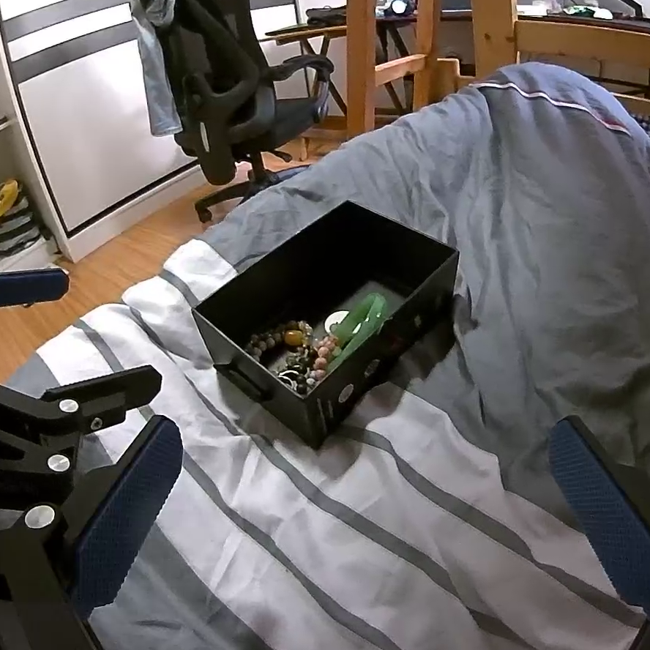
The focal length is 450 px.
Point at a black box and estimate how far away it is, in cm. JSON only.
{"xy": [353, 252], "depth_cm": 42.2}
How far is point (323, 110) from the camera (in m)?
1.67
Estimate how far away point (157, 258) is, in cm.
167.9
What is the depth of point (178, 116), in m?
1.36
